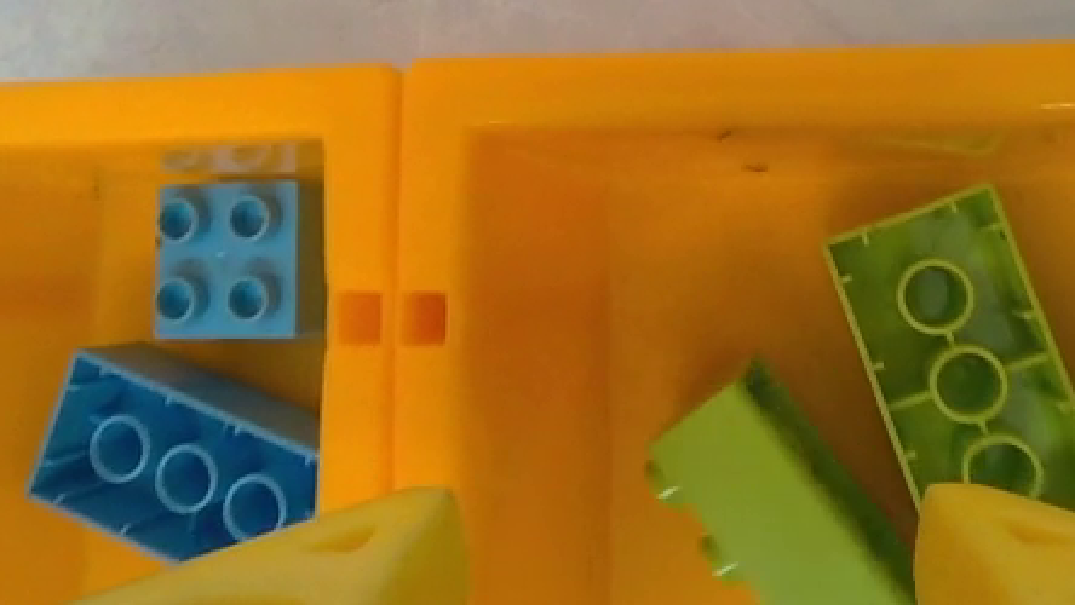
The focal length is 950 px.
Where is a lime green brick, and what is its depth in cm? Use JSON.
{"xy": [955, 337], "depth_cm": 16.3}
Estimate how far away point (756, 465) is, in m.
0.157
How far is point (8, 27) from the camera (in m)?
0.231
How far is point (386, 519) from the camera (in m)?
0.082
